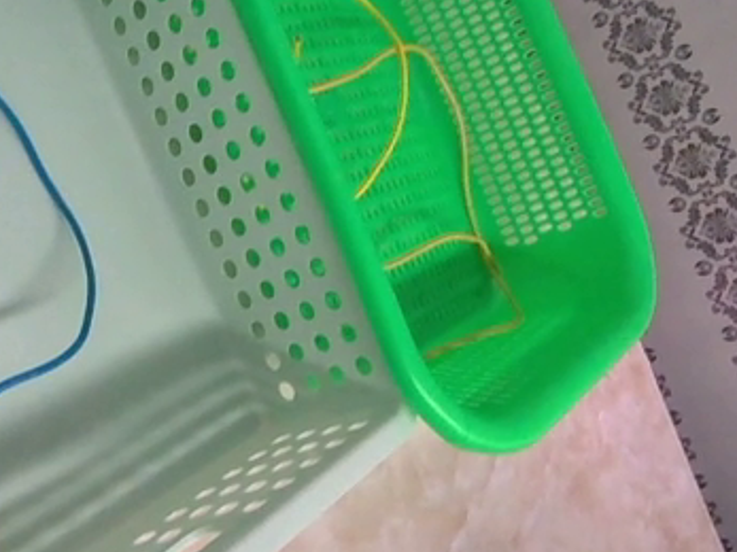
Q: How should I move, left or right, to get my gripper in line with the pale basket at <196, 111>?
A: Left.
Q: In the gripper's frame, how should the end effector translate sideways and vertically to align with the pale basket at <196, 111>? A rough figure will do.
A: Left by 87 millimeters, down by 49 millimeters.
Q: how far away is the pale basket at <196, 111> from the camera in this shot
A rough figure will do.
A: 353 millimeters.
